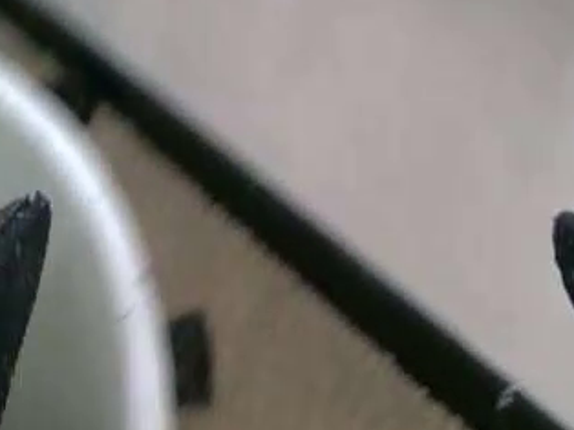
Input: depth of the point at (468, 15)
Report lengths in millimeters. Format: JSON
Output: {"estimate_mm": 362}
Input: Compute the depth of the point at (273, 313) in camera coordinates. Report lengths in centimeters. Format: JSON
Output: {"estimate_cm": 50.5}
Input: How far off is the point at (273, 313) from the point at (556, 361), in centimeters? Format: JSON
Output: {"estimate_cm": 21.1}
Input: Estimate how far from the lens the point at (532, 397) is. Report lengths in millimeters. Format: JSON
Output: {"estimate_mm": 446}
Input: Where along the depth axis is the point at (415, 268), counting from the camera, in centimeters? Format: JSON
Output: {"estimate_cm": 46.2}
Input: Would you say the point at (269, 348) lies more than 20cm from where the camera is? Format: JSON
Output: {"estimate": true}
